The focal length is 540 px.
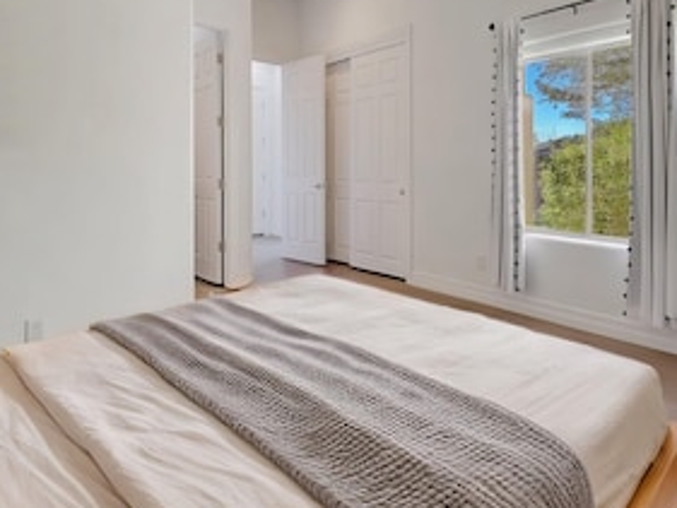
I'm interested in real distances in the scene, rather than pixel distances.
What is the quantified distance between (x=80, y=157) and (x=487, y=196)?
8.82 feet

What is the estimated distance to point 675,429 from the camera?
156 cm

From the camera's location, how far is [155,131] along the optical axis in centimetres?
304

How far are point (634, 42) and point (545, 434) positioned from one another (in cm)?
259

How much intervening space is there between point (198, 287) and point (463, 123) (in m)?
2.57

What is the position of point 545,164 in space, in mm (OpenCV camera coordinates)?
(1488, -648, 3665)

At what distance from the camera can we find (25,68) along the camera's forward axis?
102 inches

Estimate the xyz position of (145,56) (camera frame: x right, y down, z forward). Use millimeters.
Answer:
(-1018, -1088, 2927)

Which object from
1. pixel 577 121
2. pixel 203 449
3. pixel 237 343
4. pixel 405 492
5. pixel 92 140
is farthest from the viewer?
pixel 577 121

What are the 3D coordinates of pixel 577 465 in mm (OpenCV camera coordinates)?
(486, 412, 1120)

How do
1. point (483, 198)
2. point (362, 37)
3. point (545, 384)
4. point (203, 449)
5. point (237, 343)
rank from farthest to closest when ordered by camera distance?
point (362, 37)
point (483, 198)
point (237, 343)
point (545, 384)
point (203, 449)

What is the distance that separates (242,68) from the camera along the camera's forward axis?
4.50 meters

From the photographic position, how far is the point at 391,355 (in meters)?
1.63

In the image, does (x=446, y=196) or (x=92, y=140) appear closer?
(x=92, y=140)

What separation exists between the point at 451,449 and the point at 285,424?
0.36 metres

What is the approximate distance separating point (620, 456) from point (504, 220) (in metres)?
2.66

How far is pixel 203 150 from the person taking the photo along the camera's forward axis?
16.0 feet

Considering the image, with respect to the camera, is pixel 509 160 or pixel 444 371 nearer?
pixel 444 371

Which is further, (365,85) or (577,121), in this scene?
(365,85)

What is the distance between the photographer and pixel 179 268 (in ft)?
10.7

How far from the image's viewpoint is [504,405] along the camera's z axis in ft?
4.31

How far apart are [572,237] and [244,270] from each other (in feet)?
8.83

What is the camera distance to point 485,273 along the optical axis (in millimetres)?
4124
